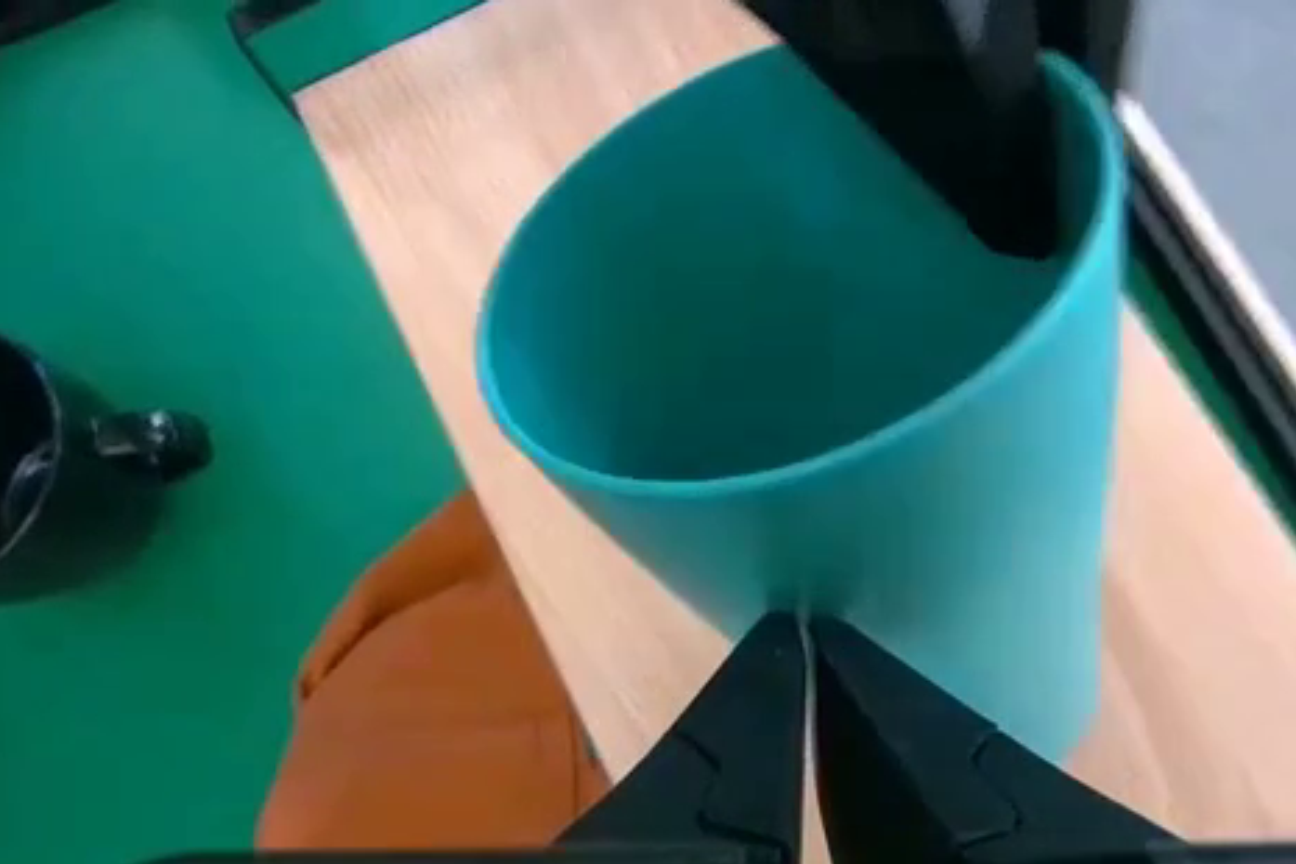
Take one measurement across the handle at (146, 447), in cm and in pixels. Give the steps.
Real size ~ 4.5 cm
Opposite edges: (96, 447), (210, 447)
Apparent size = 210 - 96 = 114 px
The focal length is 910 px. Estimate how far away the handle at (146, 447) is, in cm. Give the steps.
Distance = focal length * real size / apparent size = 910 * 4.5 / 114 = 35.9 cm
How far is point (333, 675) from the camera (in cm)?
37.3
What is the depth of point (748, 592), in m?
0.106
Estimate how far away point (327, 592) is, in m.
0.405
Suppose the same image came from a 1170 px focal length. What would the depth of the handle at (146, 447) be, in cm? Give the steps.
Distance = focal length * real size / apparent size = 1170 * 4.5 / 114 = 46.2 cm
